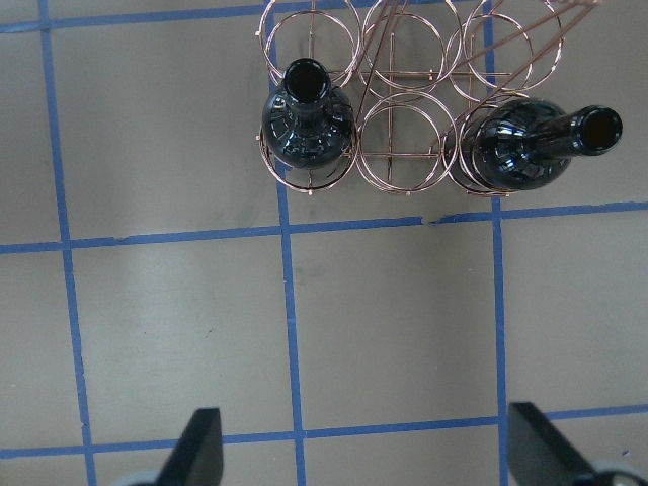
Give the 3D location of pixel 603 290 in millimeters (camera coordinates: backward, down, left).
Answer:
(-537, 57, -315)

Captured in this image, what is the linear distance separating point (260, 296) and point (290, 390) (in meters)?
0.115

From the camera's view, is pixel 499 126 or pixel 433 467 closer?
pixel 499 126

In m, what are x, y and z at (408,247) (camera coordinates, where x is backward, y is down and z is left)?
(-0.529, 0.008, -0.089)

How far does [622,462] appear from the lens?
554 mm

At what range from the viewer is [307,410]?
543 mm

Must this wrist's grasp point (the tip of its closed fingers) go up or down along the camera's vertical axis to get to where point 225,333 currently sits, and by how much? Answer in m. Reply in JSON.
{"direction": "down", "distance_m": 0.046}

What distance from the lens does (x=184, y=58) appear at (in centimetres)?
50.8

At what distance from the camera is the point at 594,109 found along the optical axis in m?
0.269

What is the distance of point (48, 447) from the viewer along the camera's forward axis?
0.541 metres

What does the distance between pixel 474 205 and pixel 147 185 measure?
36.5 centimetres

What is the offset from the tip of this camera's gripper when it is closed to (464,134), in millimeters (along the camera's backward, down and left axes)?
(-252, -154, -107)

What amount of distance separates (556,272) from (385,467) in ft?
0.987

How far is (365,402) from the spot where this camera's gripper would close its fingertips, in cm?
40.5

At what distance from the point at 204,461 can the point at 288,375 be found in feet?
1.398

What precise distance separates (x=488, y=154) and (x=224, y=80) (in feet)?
0.978

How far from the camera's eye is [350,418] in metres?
0.544

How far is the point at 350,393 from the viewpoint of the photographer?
54.2 cm

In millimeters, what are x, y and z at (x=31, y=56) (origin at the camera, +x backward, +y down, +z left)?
(-504, -200, 324)

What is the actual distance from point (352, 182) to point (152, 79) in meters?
0.246

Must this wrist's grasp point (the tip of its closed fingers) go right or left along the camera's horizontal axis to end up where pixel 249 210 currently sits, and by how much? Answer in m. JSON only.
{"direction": "left", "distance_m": 0.101}

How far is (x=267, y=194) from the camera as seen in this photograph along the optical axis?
52.2 cm

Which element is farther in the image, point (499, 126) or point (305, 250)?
point (305, 250)

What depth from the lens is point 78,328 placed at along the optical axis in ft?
1.740
